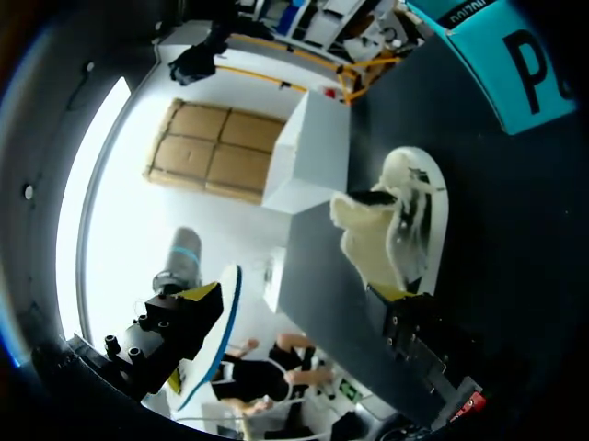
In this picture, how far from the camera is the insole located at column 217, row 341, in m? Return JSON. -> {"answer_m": 0.120}
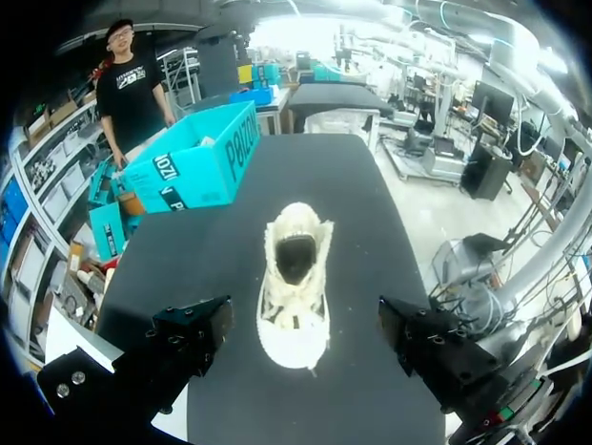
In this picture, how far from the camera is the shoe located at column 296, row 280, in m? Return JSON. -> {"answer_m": 0.236}
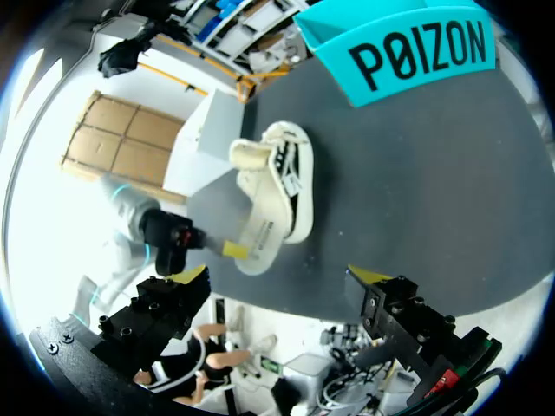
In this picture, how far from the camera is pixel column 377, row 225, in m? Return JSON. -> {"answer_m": 0.242}
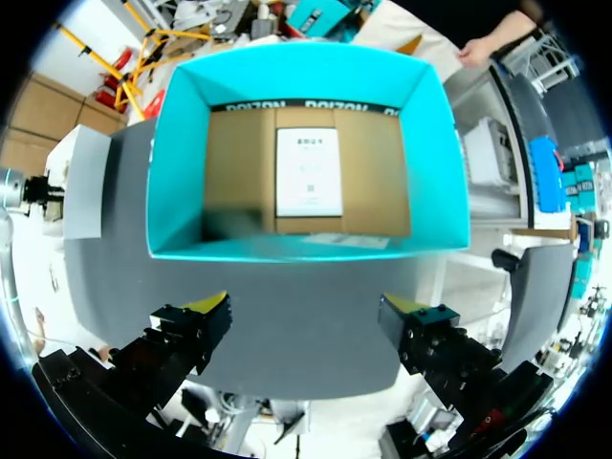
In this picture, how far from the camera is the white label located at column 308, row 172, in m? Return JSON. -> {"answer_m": 0.345}
